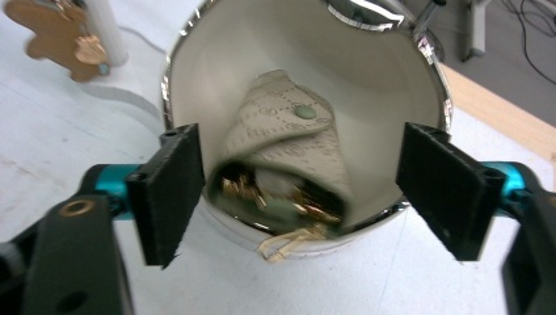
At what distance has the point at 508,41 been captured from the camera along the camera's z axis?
1434 mm

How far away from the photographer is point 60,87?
19.5 cm

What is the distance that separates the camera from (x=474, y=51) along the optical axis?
129.6 cm

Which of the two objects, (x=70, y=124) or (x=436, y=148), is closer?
(x=436, y=148)

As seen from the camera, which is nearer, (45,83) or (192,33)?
(192,33)

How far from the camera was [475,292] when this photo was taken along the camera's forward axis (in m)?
0.204

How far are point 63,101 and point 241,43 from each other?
0.436ft

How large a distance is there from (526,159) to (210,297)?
310 mm

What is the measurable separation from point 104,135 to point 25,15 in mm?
74

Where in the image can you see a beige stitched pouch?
[289, 131]

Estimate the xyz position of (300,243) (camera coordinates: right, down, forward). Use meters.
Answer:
(0.010, 0.037, 0.123)

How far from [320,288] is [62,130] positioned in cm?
19.6

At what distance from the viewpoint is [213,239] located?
178 mm

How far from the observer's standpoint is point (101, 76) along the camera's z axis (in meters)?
0.190

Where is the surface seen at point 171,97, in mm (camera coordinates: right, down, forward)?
(-47, -27, 125)

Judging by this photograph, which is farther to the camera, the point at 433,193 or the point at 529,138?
the point at 529,138

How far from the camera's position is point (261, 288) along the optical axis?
0.568 feet

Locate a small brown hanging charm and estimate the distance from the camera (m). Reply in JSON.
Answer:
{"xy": [55, 36], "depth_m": 0.154}

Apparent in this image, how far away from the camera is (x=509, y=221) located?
0.237m
